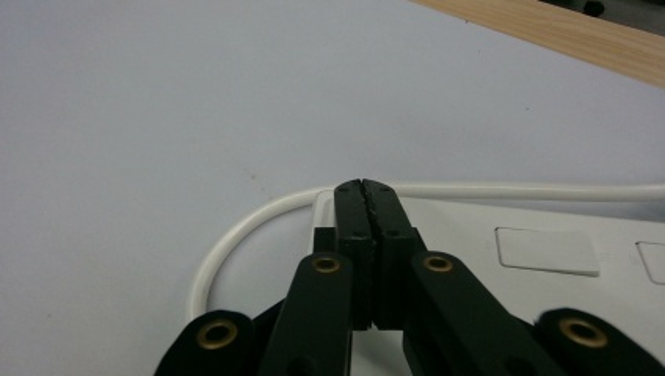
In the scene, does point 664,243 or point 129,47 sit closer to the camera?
point 664,243

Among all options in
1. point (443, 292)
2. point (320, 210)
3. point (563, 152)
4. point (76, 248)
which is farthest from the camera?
point (563, 152)

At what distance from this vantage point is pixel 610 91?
18.3 cm

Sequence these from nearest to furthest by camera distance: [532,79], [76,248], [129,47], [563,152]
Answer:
1. [76,248]
2. [563,152]
3. [532,79]
4. [129,47]

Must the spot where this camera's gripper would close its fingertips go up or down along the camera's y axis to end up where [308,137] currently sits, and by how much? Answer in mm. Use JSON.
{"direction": "up", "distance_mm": 34}

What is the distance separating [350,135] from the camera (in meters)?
0.169

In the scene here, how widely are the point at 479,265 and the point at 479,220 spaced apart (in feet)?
0.053

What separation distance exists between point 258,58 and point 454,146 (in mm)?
126

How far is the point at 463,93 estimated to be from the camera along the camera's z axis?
0.185 metres

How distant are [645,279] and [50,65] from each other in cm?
30.4

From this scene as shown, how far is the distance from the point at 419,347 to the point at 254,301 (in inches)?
2.82

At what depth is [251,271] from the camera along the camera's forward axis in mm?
131

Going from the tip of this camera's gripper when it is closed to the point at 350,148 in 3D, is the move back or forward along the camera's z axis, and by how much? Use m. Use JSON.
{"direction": "forward", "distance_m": 0.053}

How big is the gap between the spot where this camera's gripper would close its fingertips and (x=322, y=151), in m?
0.060

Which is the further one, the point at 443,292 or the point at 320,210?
the point at 320,210

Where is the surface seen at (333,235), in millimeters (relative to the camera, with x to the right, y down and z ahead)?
(1, 12, 87)

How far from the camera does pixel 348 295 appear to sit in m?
0.062

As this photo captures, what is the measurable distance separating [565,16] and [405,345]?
29.8cm

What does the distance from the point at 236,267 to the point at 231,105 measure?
3.64 inches

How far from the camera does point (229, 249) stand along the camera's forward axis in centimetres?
13.5

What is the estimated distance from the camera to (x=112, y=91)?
192mm

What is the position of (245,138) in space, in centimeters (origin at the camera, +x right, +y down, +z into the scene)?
(-4.3, -2.5, 17.0)

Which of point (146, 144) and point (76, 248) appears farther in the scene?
point (146, 144)

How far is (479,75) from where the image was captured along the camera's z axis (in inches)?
7.58

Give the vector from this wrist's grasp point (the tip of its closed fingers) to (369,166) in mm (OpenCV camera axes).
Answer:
(9, -19, 46)

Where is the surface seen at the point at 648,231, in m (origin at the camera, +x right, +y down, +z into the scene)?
(0.103, 0.014, 0.110)

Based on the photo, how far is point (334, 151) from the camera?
164mm
